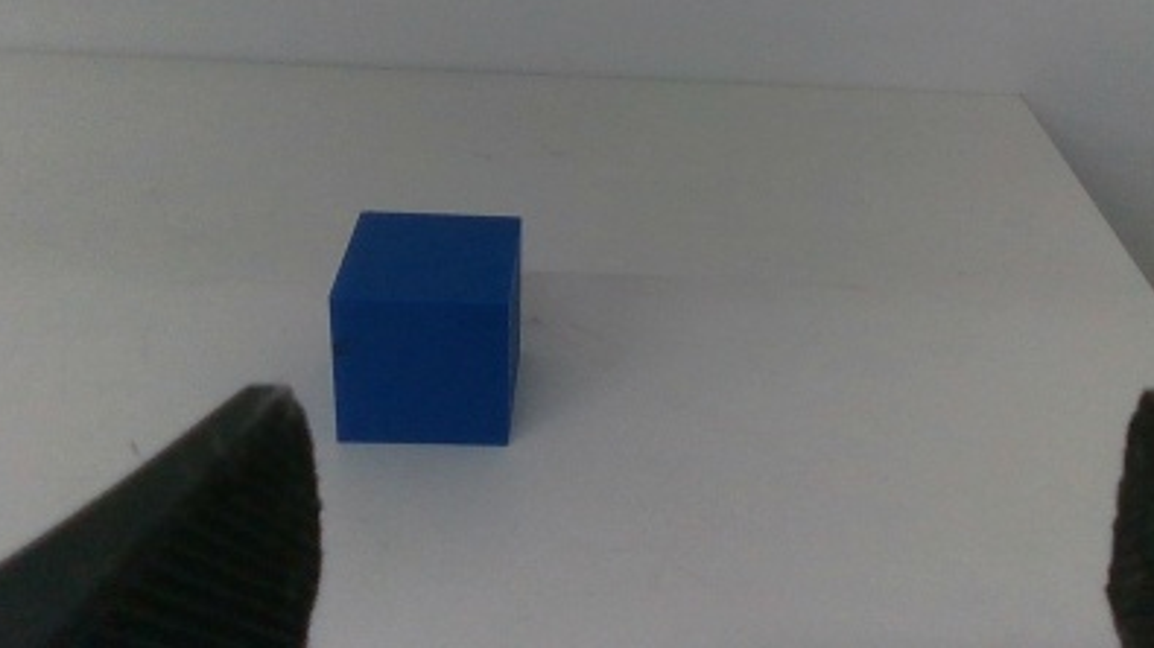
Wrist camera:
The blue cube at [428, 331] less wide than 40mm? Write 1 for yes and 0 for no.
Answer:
0
